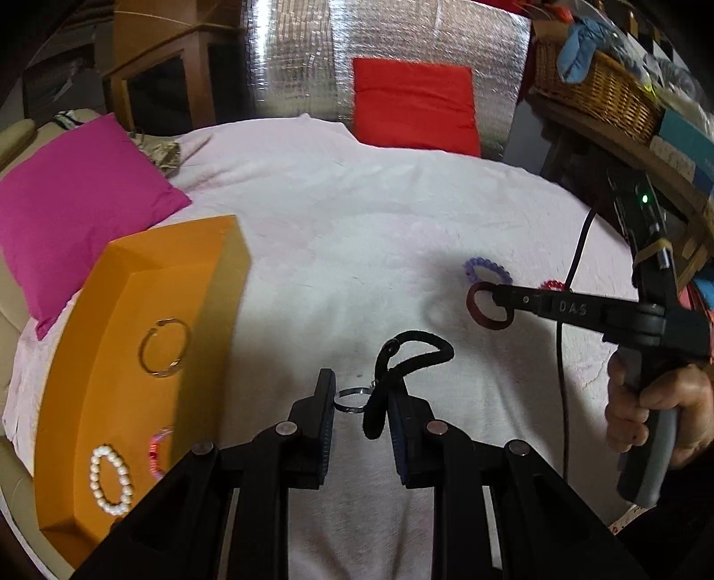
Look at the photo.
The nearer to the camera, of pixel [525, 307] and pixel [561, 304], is pixel [561, 304].
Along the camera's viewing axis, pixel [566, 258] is 12.8in out.
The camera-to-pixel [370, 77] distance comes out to 25.4in.
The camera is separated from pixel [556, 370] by 8.2in.
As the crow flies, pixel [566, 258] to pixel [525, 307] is 10.0in.
